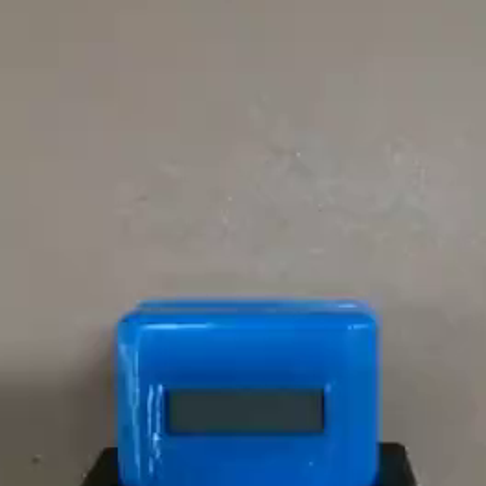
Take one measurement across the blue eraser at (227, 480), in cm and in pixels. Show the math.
Real size ≈ 4.7 cm
Edges: (122, 480), (376, 480)
Size in pixels = 376 - 122 = 254 px
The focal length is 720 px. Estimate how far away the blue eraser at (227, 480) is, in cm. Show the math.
Depth = focal length · real size / size in pixels = 720 · 4.7 / 254 = 13.3 cm
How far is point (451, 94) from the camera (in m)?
0.18
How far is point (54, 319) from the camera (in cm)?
17.0
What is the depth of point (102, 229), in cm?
17.3
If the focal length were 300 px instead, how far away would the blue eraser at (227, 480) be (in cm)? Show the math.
Depth = focal length · real size / size in pixels = 300 · 4.7 / 254 = 5.6 cm
